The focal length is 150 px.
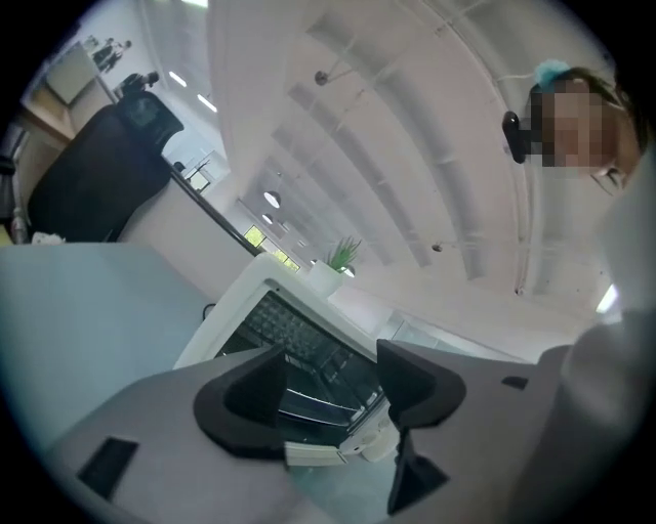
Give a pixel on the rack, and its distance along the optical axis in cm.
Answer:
(291, 333), 40.0 cm

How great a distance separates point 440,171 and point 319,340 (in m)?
2.836

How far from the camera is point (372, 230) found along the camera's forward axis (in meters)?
4.096

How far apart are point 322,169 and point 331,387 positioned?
3980mm

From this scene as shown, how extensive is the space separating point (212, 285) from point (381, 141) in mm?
3013

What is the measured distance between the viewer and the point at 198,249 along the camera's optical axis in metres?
0.444

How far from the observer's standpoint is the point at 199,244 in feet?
1.457

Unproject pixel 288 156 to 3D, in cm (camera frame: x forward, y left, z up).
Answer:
(341.6, 105.3, 280.6)

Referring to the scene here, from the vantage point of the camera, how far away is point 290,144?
3.107m

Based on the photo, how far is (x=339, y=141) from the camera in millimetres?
2571

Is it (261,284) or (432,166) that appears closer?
(261,284)

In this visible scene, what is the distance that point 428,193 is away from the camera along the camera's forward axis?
2342 mm

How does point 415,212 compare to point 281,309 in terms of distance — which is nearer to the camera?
point 281,309

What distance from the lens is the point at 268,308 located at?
372mm

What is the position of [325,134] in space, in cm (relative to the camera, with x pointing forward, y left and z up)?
(255.6, 8.6, 262.3)

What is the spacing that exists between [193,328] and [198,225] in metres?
0.345

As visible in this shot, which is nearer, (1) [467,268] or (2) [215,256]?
(2) [215,256]

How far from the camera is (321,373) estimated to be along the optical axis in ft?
1.320
